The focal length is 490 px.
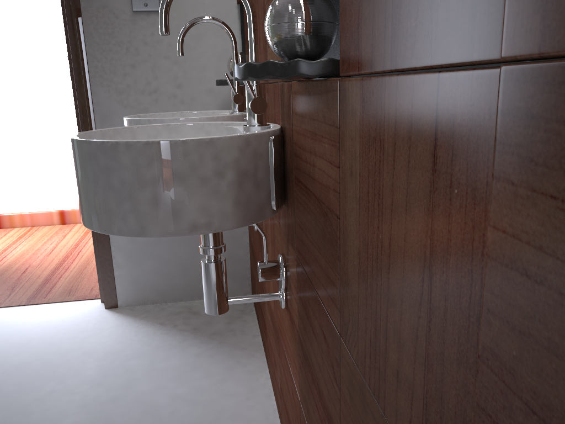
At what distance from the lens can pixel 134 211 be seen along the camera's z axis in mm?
831

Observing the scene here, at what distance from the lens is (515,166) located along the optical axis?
0.76 feet

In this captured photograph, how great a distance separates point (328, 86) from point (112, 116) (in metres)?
1.62

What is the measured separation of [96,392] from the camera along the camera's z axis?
159 centimetres

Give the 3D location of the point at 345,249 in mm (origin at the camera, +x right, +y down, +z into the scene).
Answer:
(73, 44, 568)

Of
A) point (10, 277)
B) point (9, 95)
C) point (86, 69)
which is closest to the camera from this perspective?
point (86, 69)

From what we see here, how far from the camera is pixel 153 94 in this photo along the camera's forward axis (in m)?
2.01

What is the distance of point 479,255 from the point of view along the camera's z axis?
0.92 feet

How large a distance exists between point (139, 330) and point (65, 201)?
1980mm

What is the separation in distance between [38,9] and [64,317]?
7.37 ft

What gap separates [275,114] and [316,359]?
0.54 m

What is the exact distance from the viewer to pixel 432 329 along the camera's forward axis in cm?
35

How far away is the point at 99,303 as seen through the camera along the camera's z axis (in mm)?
2264

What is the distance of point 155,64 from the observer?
199 cm

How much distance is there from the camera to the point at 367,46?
1.46 feet

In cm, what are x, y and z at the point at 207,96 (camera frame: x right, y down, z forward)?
(-31, -48, 205)

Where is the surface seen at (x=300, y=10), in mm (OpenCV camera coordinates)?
(24, -261, 634)

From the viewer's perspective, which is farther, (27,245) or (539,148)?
(27,245)

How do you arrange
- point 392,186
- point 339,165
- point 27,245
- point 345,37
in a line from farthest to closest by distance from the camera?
point 27,245
point 339,165
point 345,37
point 392,186

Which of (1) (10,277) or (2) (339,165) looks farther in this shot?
(1) (10,277)

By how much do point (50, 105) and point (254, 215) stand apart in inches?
121

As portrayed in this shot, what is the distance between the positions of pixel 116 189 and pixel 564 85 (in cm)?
75

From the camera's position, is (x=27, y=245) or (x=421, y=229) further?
(x=27, y=245)
